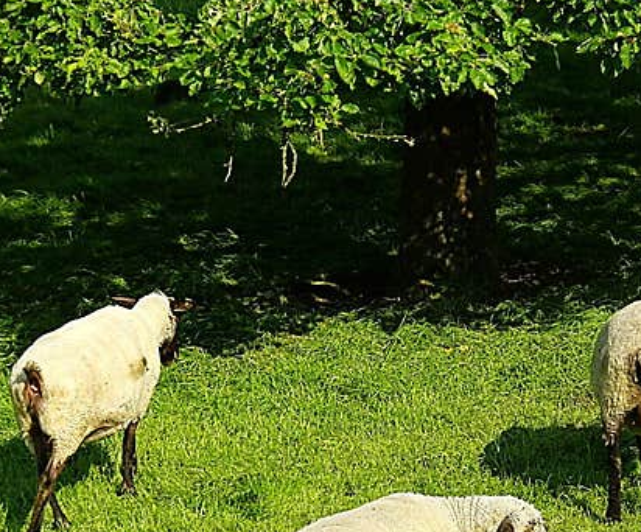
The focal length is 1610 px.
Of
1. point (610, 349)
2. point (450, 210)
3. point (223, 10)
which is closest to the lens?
point (610, 349)

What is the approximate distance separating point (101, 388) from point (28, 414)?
2.37ft

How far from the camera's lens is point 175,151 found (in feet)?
82.5

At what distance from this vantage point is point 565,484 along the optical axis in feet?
44.5

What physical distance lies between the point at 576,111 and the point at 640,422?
45.7 ft

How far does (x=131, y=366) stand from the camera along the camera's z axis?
1363 centimetres

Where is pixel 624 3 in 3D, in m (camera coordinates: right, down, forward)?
(2.94, -2.54, 15.61)

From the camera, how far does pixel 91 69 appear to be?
1524 cm

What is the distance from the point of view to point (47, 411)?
1265 centimetres

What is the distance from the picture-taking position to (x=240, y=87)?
15.0 metres

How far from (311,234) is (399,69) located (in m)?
6.75

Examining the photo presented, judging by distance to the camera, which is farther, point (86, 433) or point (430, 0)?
point (430, 0)

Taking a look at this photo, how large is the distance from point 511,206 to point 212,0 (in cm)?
789

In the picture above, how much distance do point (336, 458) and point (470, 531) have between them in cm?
268

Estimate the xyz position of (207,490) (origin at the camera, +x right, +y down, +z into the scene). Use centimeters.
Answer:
(-97, 194, 1388)

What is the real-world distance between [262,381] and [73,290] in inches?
164

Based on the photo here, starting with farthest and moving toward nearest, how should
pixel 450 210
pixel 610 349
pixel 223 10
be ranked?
pixel 450 210, pixel 223 10, pixel 610 349

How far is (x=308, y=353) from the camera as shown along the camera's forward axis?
682 inches

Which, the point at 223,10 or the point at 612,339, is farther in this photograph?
the point at 223,10

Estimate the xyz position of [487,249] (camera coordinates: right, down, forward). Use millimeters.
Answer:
(1990, -195, 19129)

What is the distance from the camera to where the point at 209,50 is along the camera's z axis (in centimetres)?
1508

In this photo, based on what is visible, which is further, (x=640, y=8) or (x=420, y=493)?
(x=640, y=8)

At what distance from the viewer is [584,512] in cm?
1306
